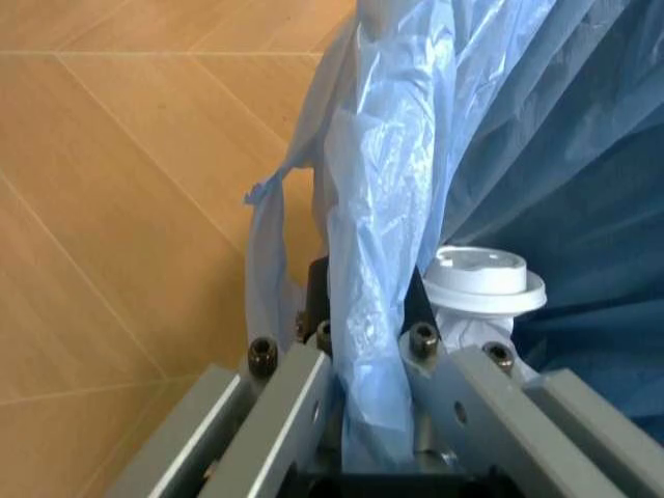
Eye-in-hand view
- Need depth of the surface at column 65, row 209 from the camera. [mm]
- 423 mm
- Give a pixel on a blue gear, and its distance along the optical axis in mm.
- no blue gear visible
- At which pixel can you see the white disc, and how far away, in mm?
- column 483, row 281, 211 mm
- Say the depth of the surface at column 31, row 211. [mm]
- 416 mm
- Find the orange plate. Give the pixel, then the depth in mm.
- not in frame
